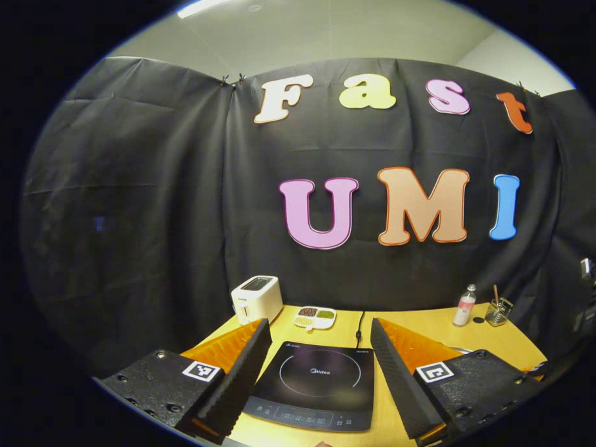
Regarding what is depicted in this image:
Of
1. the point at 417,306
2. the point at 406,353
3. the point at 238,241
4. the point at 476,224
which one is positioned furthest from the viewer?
the point at 238,241

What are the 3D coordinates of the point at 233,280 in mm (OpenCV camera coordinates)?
(-306, 294, 892)

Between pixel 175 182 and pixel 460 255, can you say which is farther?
pixel 175 182

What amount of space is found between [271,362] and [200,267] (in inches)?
22.03

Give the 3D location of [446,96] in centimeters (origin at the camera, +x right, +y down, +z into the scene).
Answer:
(58.5, -61.6, 52.1)

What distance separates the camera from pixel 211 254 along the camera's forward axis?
857 mm

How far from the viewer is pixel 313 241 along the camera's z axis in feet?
2.571

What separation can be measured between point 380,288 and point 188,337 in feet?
2.861

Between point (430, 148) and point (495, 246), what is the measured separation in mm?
522

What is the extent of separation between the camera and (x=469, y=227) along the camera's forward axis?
22.43 inches

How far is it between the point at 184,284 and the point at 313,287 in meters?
0.550

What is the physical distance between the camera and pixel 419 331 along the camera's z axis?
53.8cm

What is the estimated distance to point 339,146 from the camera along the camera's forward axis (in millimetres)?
712

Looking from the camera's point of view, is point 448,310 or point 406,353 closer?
point 406,353

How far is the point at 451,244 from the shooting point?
600 mm

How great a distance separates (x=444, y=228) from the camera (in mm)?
599

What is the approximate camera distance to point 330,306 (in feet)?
2.566
